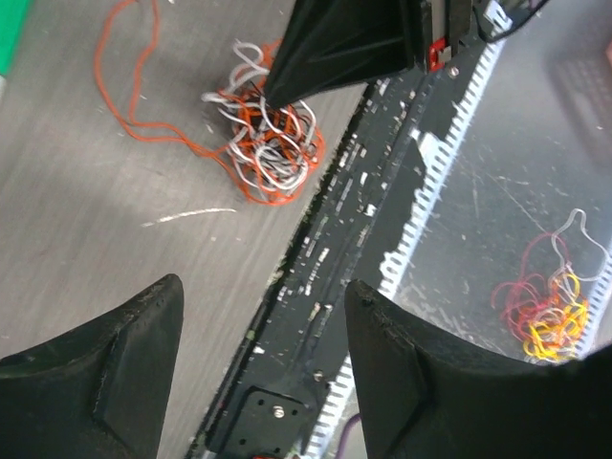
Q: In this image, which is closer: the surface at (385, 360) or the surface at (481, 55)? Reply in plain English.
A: The surface at (385, 360) is nearer the lens.
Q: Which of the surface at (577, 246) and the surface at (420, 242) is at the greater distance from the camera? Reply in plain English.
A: The surface at (577, 246), it's more distant.
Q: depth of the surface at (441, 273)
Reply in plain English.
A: Approximately 19.1 in.
